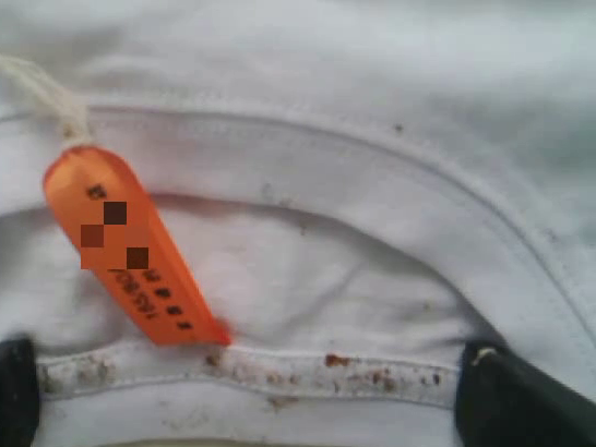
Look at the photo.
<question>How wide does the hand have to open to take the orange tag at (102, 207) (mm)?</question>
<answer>about 16 millimetres</answer>
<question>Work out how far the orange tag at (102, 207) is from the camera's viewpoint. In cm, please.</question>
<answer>about 10.0 centimetres</answer>
